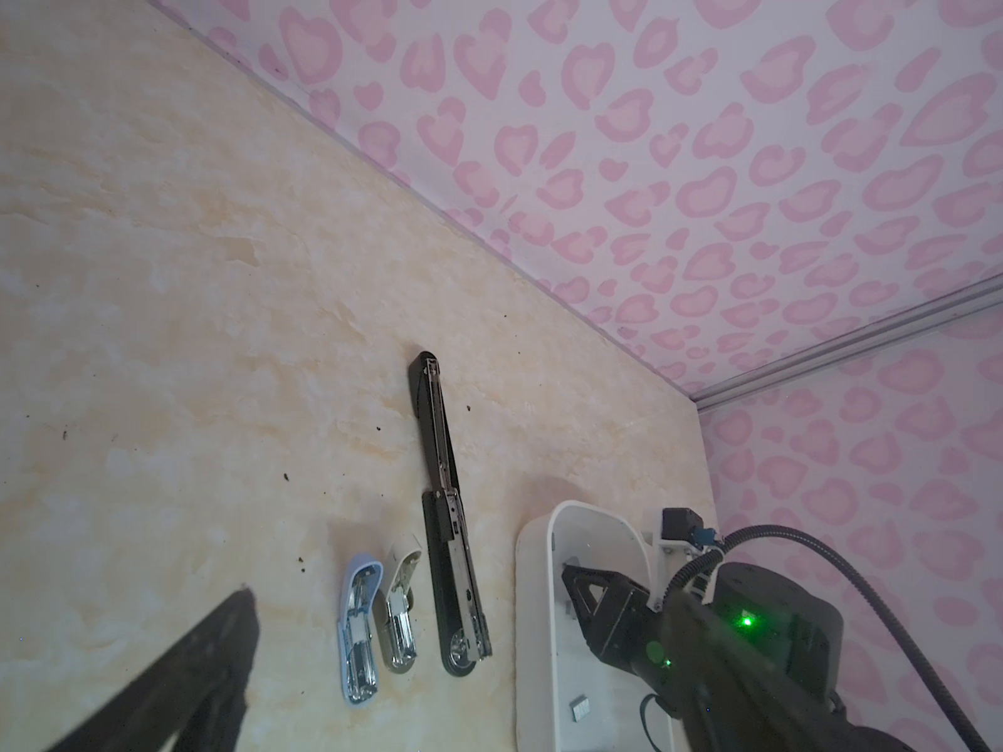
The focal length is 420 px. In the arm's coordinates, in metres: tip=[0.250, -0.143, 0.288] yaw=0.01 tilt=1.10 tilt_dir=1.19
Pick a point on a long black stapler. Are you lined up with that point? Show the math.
Long black stapler: at (465, 643)
Going straight down, the gripper lands at: (209, 626)
Error right in the image ≈ 0.204 m
Error up in the image ≈ -0.015 m
Image right, in the arm's axes = (cos(yaw), sin(yaw)) = (cos(0.01), sin(0.01)) = (1.000, 0.010)
Image up, in the arm's axes = (-sin(yaw), cos(yaw)) = (-0.010, 1.000)
Move = error right · image right + error up · image up = 0.204 · (1.000, 0.010) + (-0.015) · (-0.010, 1.000) = (0.204, -0.013) m
Target = tip + move = (0.250, -0.143) + (0.204, -0.013) = (0.454, -0.156) m
Length of the move = √(0.204² + (-0.013)²) = 0.204 m
Lined up (within 0.02 m)? 0.204 ≥ 0.02, so no
